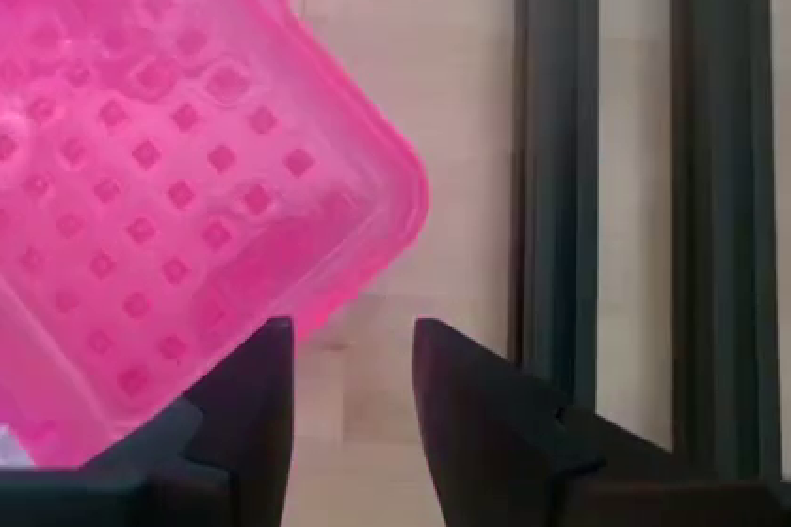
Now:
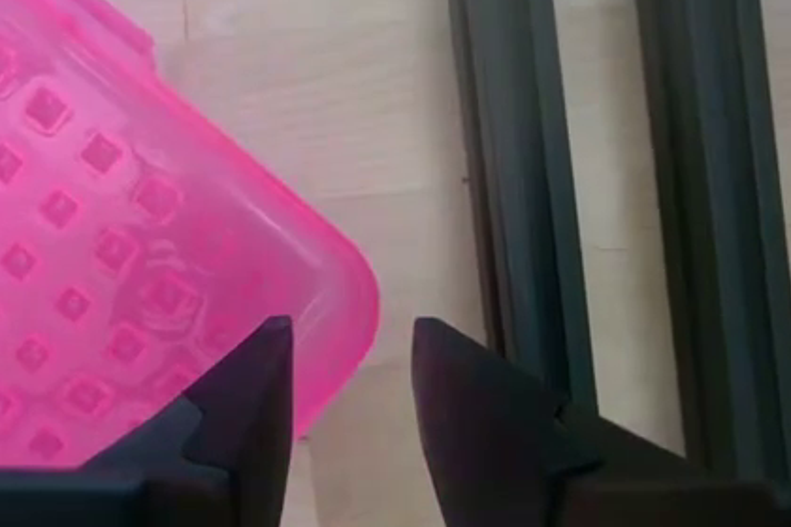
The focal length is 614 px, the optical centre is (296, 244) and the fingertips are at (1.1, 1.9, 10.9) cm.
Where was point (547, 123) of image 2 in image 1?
[581, 122]
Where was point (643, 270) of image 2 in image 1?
[650, 259]
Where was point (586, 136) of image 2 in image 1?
[615, 147]
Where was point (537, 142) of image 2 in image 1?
[571, 139]
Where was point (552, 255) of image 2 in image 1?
[573, 232]
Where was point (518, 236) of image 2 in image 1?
[546, 212]
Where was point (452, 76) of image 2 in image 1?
[509, 76]
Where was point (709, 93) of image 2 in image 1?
[722, 119]
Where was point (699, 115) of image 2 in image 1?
[711, 139]
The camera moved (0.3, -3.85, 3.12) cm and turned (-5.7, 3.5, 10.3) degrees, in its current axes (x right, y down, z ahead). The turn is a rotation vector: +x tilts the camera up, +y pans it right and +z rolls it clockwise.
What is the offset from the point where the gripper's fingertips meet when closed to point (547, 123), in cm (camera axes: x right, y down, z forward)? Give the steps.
In image 1: (581, 122)
Lens distortion: small
With the camera's turn undone = (581, 122) rotated by (5.7, -3.5, -10.3) degrees = (513, 15)
Shift in y = 15 - 123 = -108 px
Pixels from centre = 15 - 244 = -229 px
Depth = (focal length * move down - pixels from centre * move ahead) / shift = (614 * (-3.85) - (-229) * 3.12) / (-108) = (-2363.9 - (-714.48)) / (-108) = -1649.42 / (-108) = 15.3 cm
Right of the camera = (x - centre x) * depth / focal length = (547 - 296) * 15.3 / 614 = 6.3 cm
Down from the camera = (y - centre y) * depth / focal length = (123 - 244) * 15.3 / 614 = -3.0 cm
From the fingertips = (right, down, depth) - fingertips = (6.3, -3.0, 15.3) - (1.1, 1.9, 10.9) = (5.2, -4.9, 4.4) cm
Between the fingers? no
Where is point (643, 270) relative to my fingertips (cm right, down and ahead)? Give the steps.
In image 1: (650, 259)
Lens distortion: small
With the camera's turn undone = (650, 259) rotated by (5.7, -3.5, -10.3) degrees = (596, 140)
Shift in y = 140 - 270 = -130 px
Pixels from centre = 140 - 244 = -104 px
Depth = (focal length * move down - pixels from centre * move ahead) / shift = (614 * (-3.85) - (-104) * 3.12) / (-130) = (-2363.9 - (-324.48)) / (-130) = -2039.42 / (-130) = 15.7 cm
Right of the camera = (x - centre x) * depth / focal length = (643 - 296) * 15.7 / 614 = 8.9 cm
Down from the camera = (y - centre y) * depth / focal length = (270 - 244) * 15.7 / 614 = 0.7 cm
From the fingertips = (right, down, depth) - fingertips = (8.9, 0.7, 15.7) - (1.1, 1.9, 10.9) = (7.8, -1.2, 4.8) cm
Between the fingers? no
